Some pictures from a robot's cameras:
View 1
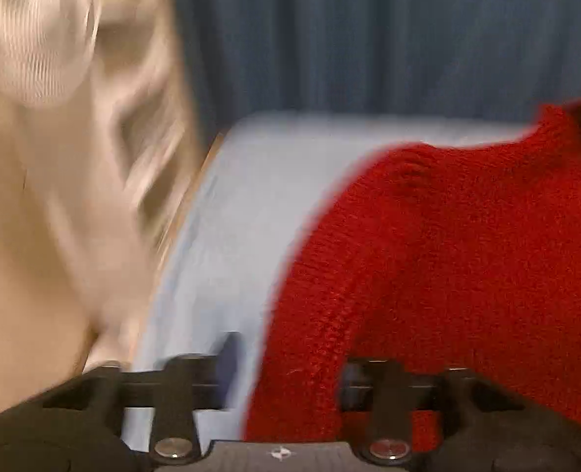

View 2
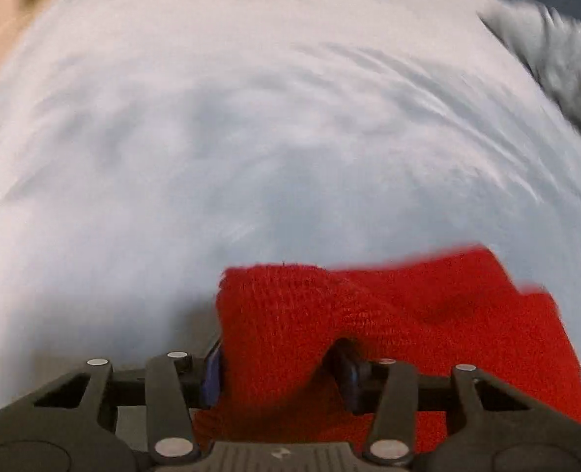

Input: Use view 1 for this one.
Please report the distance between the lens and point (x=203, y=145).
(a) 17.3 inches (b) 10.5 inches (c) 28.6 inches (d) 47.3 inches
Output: (d) 47.3 inches
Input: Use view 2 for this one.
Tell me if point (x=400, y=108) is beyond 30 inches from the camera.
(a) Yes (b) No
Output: (b) No
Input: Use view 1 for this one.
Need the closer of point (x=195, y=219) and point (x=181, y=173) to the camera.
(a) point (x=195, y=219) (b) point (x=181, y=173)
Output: (a) point (x=195, y=219)
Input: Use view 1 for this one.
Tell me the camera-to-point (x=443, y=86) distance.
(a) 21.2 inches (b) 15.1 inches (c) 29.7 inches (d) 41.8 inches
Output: (d) 41.8 inches
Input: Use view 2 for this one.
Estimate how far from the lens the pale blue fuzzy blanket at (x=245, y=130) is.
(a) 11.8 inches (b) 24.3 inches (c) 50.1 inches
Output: (a) 11.8 inches
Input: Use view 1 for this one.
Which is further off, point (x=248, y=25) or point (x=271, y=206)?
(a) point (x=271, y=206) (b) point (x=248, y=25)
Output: (b) point (x=248, y=25)
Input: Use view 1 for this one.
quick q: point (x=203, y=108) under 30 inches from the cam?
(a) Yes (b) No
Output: (b) No
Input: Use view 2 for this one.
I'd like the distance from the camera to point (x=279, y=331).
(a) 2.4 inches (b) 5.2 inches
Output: (b) 5.2 inches
